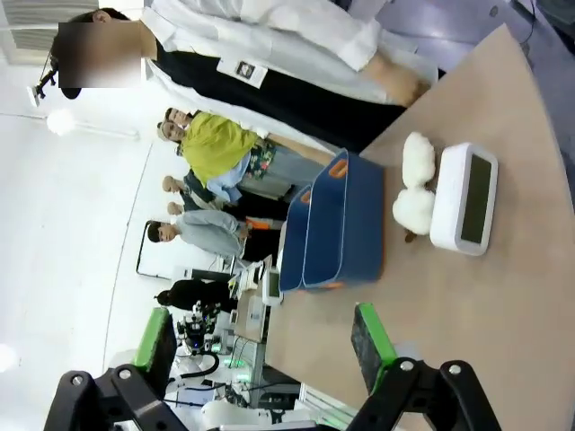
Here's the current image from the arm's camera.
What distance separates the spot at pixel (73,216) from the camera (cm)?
400.3
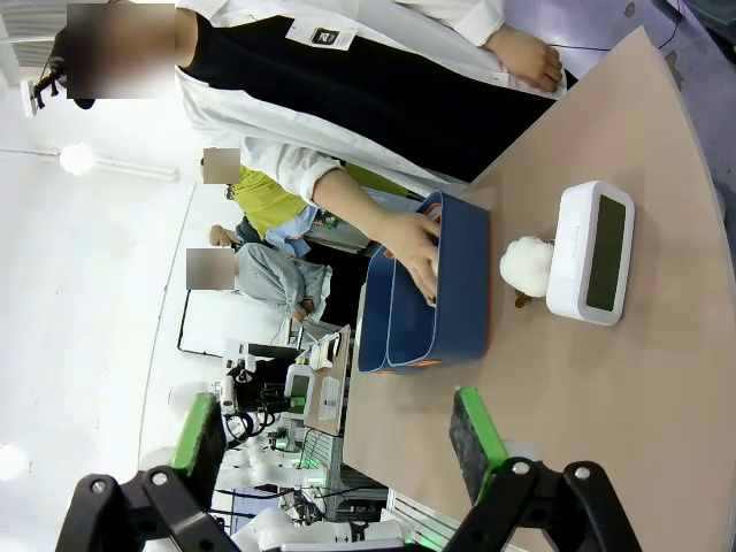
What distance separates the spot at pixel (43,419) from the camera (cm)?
338.6
